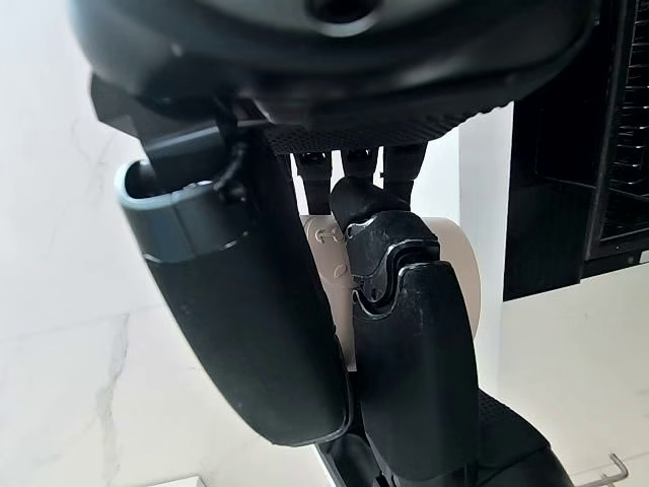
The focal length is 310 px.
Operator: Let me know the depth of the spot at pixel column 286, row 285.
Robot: 7.3 centimetres
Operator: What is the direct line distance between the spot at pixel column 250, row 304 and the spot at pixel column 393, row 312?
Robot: 3.4 centimetres
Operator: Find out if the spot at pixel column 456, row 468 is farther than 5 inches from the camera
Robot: no
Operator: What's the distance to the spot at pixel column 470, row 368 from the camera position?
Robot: 7.8 centimetres
